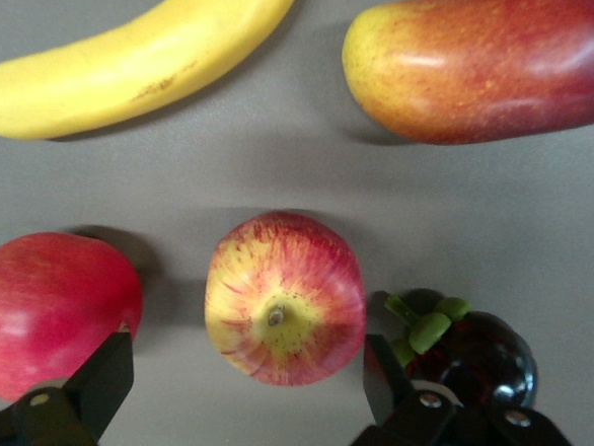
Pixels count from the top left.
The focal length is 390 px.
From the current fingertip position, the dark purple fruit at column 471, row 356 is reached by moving 0.097 metres to the right, 0.004 metres down and 0.006 metres forward.
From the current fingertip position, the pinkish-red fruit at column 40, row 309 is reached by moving 0.079 metres to the left, 0.024 metres up and 0.013 metres back.
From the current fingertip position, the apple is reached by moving 0.015 metres to the right, 0.028 metres up and 0.010 metres back.
